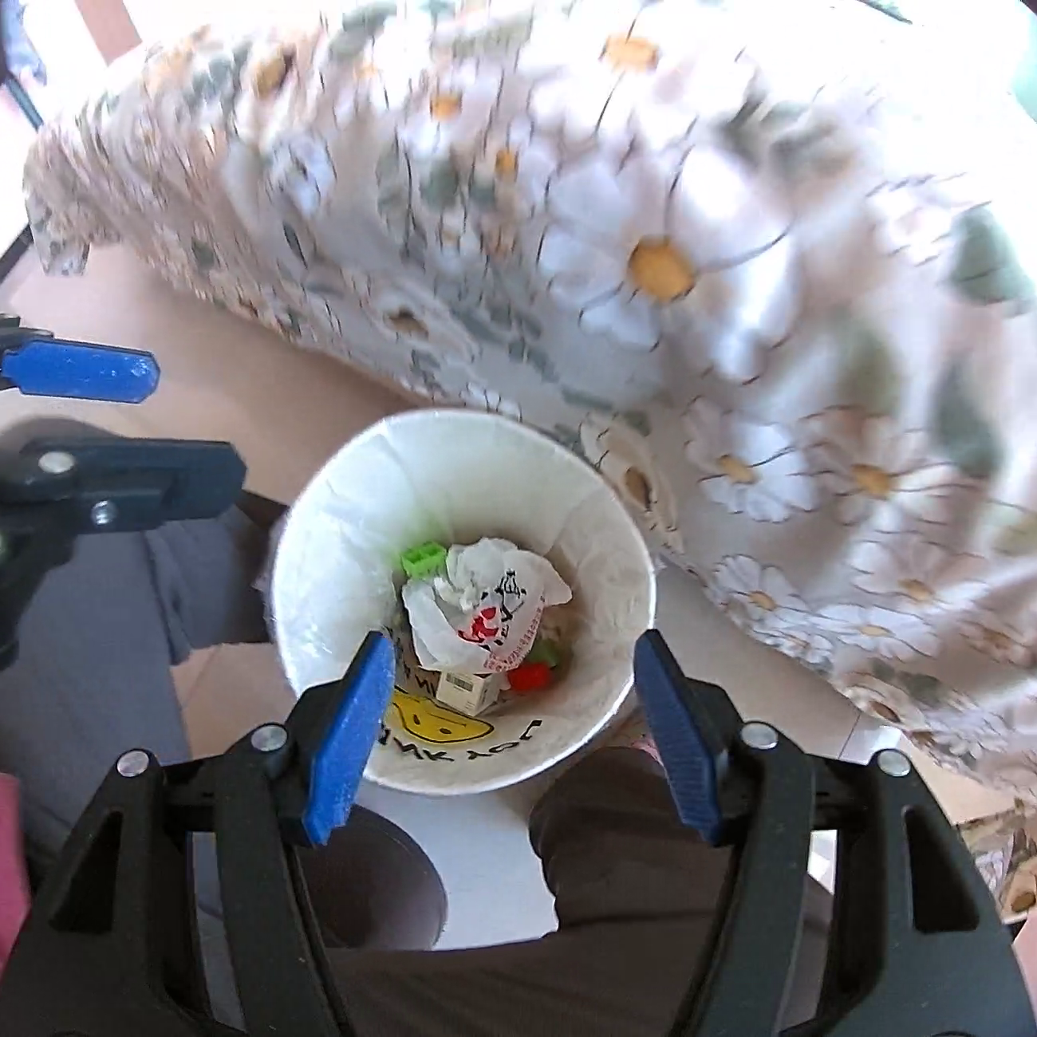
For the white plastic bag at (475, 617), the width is 15.3 cm.
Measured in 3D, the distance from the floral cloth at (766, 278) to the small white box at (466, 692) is 41.9 cm.
